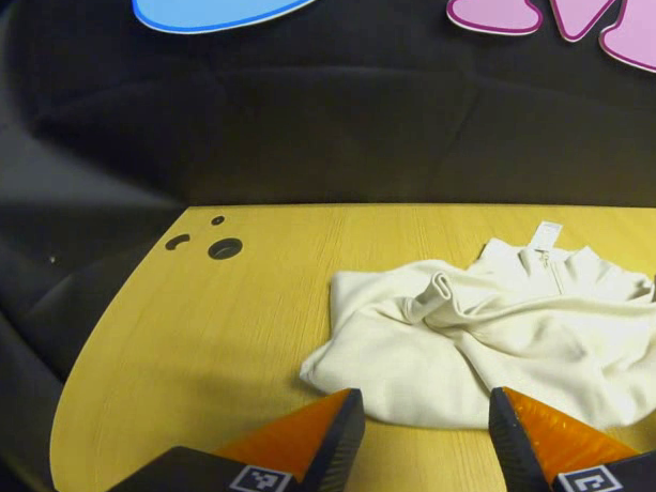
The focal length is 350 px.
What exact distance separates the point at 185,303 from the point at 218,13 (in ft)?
1.274

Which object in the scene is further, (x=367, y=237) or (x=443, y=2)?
(x=367, y=237)

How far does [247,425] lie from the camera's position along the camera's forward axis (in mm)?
270

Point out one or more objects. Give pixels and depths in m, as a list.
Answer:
- wooden table [214,352]: 0.347 m
- cream zip-neck garment [535,341]: 0.258 m

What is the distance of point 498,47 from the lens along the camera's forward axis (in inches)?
12.28

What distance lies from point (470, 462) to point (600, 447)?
183 millimetres

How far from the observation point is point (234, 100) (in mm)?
416

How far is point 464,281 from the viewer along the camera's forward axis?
1.253ft

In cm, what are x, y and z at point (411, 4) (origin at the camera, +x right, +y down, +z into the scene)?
(6.7, -30.5, 28.5)

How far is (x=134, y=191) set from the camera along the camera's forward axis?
21.42 inches

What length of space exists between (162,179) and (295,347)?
41.2cm

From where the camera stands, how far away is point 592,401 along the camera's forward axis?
7.50 inches

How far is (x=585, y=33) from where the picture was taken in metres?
0.249

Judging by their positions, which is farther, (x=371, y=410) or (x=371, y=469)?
(x=371, y=410)

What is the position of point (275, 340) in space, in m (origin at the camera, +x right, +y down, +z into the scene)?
(-0.060, 0.113, 0.354)

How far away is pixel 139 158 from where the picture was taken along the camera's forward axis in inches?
19.74

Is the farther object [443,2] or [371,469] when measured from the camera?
[443,2]

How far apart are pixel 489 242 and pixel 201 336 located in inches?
15.90
